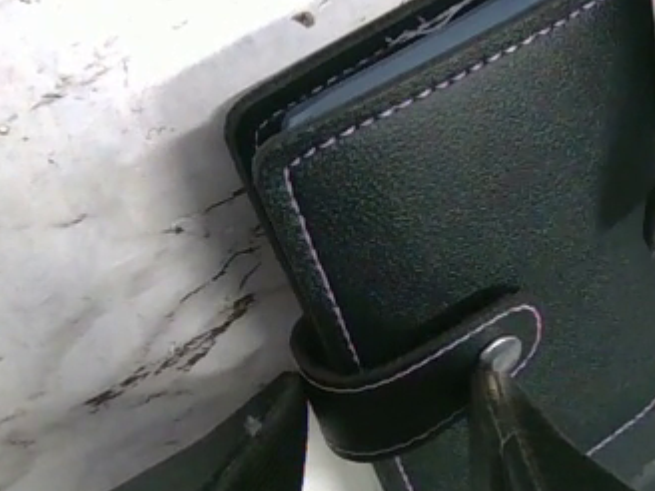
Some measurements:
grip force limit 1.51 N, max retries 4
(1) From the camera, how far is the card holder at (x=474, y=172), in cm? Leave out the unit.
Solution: 13.2
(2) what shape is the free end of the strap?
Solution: The strap's free end is rounded.
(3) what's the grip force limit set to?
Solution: 1.51 N
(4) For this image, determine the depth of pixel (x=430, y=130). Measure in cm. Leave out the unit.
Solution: 12.6
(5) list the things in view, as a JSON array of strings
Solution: ["dark wallet-like case with strap", "white marbled surface", "dark gripper fingers"]
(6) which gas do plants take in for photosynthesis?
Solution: carbon dioxide
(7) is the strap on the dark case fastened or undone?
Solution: fastened
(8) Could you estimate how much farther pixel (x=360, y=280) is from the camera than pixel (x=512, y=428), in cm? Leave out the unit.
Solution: 2.0
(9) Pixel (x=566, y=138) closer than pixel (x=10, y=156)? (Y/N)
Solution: N.
